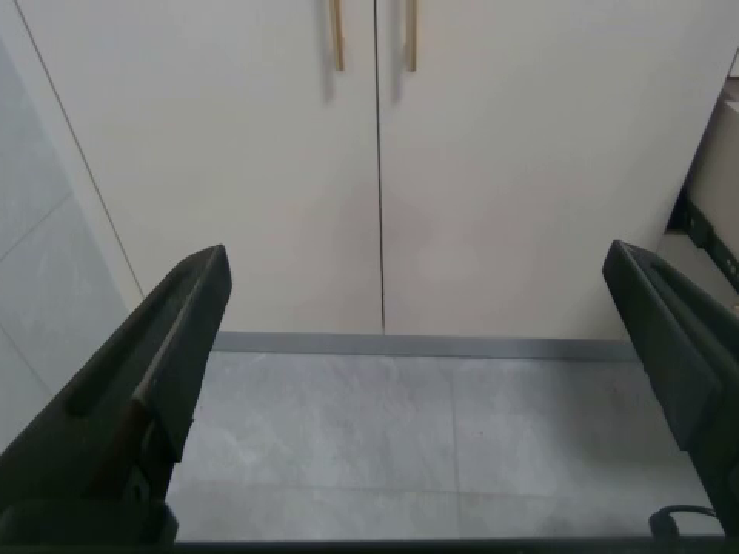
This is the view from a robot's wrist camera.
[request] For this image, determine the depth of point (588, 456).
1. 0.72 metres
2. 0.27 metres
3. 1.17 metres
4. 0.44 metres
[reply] 1
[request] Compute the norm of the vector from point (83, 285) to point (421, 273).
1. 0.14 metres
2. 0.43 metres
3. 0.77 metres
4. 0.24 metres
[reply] 2
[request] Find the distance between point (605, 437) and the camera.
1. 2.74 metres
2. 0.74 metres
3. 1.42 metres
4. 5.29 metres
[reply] 2
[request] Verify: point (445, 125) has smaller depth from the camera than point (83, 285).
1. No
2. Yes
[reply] 2
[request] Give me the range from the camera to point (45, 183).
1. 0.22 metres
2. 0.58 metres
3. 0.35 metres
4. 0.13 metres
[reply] 2
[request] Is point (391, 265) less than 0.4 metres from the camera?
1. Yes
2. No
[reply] 2
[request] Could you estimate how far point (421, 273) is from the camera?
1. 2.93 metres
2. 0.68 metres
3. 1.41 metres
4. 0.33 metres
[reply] 2
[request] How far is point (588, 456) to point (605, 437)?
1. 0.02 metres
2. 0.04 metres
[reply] 2
